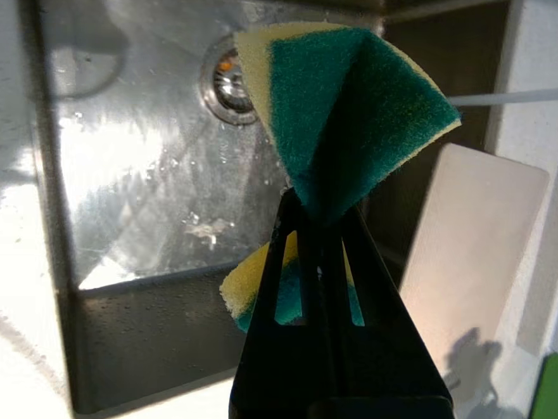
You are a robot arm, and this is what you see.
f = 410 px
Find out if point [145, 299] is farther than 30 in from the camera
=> No
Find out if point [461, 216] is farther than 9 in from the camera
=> Yes
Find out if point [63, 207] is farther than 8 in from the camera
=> Yes
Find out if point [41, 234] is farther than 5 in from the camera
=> Yes
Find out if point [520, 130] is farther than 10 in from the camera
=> Yes
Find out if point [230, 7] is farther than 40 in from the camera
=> No
